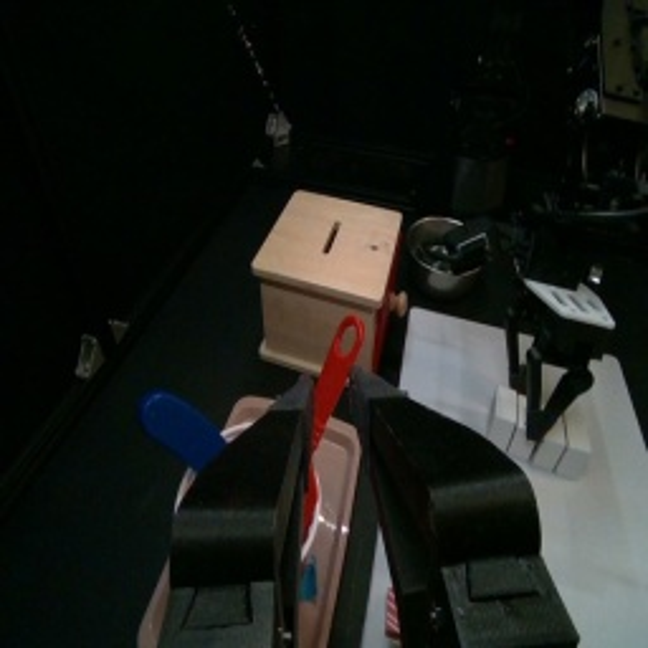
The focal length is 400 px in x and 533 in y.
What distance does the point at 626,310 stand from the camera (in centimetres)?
47.8

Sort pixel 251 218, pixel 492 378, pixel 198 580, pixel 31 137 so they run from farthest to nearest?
pixel 251 218
pixel 492 378
pixel 31 137
pixel 198 580

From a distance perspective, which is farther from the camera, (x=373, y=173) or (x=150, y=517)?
(x=373, y=173)

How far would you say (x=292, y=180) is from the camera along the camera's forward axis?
64.1 centimetres

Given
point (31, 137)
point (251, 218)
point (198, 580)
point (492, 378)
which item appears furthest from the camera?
point (251, 218)

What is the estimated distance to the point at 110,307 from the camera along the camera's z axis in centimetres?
41.4

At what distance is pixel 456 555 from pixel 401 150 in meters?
0.671

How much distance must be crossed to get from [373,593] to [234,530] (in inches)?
10.36

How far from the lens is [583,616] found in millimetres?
288

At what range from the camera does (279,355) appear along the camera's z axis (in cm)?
42.5

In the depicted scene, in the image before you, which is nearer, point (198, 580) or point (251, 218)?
point (198, 580)

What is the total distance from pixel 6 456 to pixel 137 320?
0.154 metres

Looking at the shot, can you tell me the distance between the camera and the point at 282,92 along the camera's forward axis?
713 mm

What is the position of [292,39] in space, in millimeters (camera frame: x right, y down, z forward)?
(-56, -366, 668)

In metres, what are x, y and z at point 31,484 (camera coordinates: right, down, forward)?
(-0.256, 0.103, 0.342)

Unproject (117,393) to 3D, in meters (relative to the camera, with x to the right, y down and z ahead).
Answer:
(-0.210, 0.051, 0.400)

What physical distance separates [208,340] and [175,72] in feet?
0.798

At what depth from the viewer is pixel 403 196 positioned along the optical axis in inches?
24.26

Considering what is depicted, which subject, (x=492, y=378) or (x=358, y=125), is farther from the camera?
(x=358, y=125)

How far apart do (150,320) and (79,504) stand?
6.86 inches

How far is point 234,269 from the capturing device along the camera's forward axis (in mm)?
516

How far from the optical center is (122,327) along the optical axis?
426 millimetres

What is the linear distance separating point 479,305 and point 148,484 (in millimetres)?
389
